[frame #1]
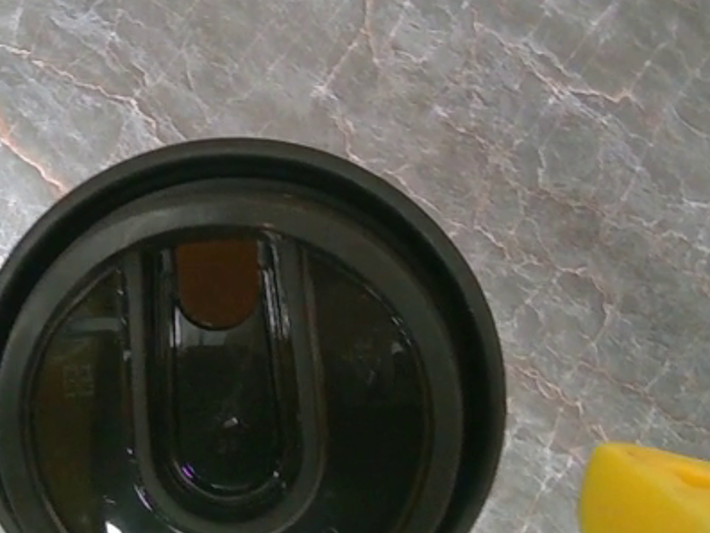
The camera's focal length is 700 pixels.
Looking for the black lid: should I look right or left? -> Left
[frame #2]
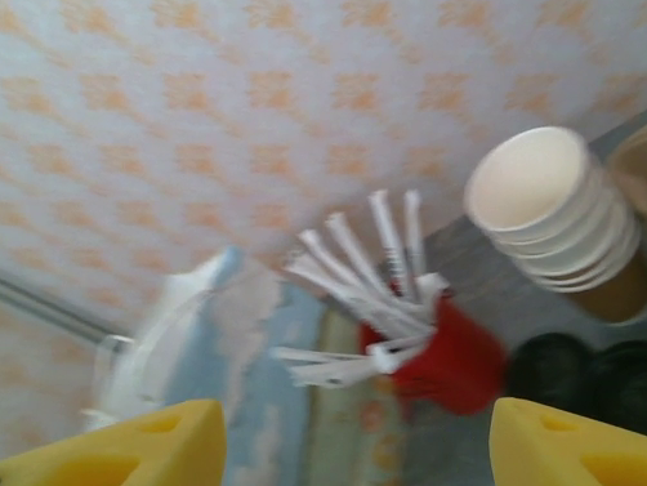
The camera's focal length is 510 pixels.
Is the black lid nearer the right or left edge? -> Right
